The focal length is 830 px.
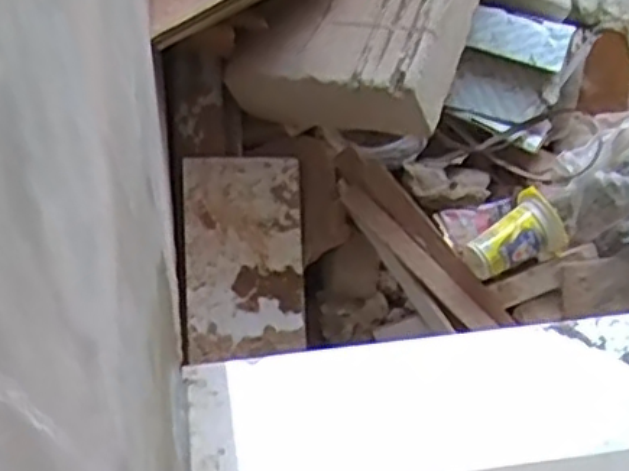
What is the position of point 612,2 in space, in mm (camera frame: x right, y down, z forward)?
(377, -296, 1037)

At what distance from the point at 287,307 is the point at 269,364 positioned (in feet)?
0.311

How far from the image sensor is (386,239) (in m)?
0.827

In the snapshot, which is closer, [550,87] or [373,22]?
[373,22]

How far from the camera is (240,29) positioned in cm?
77.3

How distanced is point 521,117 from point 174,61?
36.6 centimetres

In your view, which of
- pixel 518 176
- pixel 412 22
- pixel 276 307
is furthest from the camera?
pixel 518 176

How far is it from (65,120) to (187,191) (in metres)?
0.495

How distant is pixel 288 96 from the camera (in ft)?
2.553

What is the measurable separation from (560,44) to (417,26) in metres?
0.226

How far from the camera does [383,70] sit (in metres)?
0.726

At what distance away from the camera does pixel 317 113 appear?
0.794m

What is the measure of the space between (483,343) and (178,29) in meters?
0.387

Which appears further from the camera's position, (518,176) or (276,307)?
(518,176)

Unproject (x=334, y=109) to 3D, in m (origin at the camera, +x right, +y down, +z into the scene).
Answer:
(0.019, -0.117, 0.775)

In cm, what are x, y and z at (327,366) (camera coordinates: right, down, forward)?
(1.2, 11.8, 74.5)

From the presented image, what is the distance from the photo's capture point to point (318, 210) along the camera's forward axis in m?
0.837

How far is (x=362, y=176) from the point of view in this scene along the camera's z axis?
2.690 ft

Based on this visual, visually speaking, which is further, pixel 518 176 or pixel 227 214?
pixel 518 176

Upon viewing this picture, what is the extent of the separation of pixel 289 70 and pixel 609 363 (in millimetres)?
391

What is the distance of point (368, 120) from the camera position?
0.768 meters

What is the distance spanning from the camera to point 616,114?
2.995ft

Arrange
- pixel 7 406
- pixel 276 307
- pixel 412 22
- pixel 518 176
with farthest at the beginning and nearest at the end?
pixel 518 176, pixel 276 307, pixel 412 22, pixel 7 406
